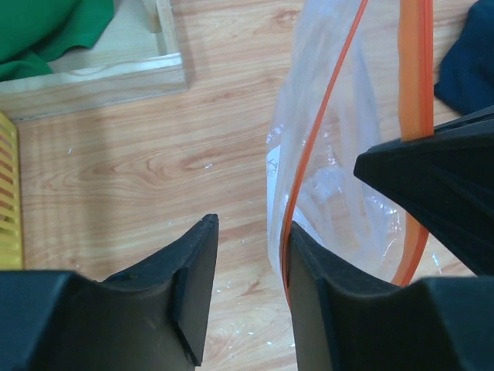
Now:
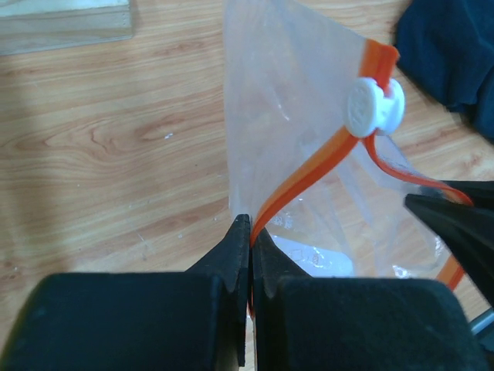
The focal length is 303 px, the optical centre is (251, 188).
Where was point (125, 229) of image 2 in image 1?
[163, 243]
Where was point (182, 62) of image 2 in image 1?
[226, 107]
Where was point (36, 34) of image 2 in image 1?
[118, 90]
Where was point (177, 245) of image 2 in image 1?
hidden
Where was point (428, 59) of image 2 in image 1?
[476, 93]
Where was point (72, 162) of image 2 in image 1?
[131, 185]
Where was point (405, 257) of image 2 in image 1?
hidden
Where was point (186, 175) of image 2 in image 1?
[220, 200]
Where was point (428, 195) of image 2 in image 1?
moved
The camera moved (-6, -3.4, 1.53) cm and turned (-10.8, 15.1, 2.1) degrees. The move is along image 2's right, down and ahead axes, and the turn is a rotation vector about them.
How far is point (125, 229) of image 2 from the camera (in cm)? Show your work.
Same point in image 1: (163, 243)
Lens distortion: small
Corrected for the turn = (163, 243) rotated by (10.8, -15.1, -2.1) degrees = (71, 193)
Parallax in x = 71 - 125 = -54 px
Pixels from centre = 71 - 251 = -180 px
Depth = (focal length * move right - pixels from centre * move ahead) / parallax = (303 * (-6) - (-180) * 1.53) / (-54) = (-1818 - (-275.4)) / (-54) = -1542.6 / (-54) = 28.6 cm
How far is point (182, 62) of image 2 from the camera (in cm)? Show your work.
Same point in image 1: (226, 107)
Lens distortion: small
Corrected for the turn = (226, 107) rotated by (10.8, -15.1, -2.1) degrees = (132, 37)
Parallax in x = 132 - 182 = -50 px
Pixels from centre = 132 - 251 = -119 px
Depth = (focal length * move right - pixels from centre * move ahead) / parallax = (303 * (-6) - (-119) * 1.53) / (-50) = (-1818 - (-182.07)) / (-50) = -1635.93 / (-50) = 32.7 cm
